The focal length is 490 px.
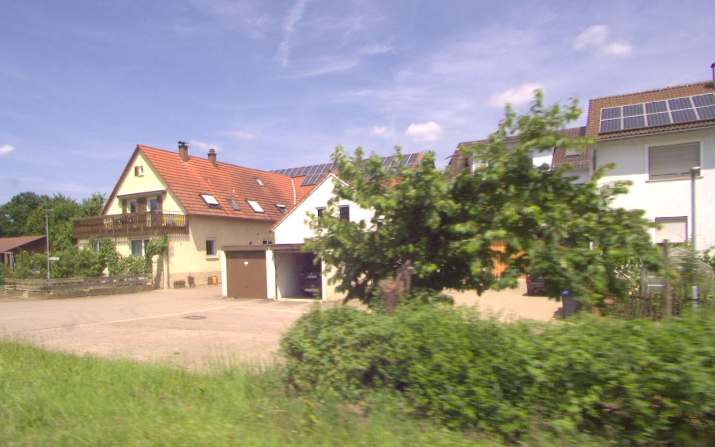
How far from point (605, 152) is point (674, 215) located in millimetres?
3551

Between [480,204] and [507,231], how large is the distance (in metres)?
0.58

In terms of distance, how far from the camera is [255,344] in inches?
439

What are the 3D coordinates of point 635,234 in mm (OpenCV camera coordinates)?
(3209, 134, 5965)

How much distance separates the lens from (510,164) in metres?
6.34

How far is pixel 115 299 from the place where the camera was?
73.5ft

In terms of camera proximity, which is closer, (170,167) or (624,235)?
(624,235)

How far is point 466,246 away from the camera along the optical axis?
6.62 m

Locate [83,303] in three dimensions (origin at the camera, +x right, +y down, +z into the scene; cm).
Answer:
(-1200, 333, 2012)

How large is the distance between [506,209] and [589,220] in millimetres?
1015

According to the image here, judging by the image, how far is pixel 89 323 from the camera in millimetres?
14567

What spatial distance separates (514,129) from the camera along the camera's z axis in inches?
256

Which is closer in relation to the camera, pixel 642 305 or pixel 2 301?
pixel 642 305

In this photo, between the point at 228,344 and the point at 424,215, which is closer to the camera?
the point at 424,215

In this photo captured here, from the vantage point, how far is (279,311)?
734 inches

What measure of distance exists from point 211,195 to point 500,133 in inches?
1158

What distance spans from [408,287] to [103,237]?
101 ft

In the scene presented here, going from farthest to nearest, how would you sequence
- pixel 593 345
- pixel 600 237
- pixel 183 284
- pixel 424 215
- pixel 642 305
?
1. pixel 183 284
2. pixel 642 305
3. pixel 424 215
4. pixel 600 237
5. pixel 593 345

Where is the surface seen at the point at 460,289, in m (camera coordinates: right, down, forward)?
(1.77, 1.11, 8.63)

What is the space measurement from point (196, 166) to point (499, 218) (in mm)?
33001

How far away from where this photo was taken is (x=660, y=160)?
2108cm

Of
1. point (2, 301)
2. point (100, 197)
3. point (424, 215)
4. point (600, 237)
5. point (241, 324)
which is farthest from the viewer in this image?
point (100, 197)

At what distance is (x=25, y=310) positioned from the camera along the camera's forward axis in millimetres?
17100
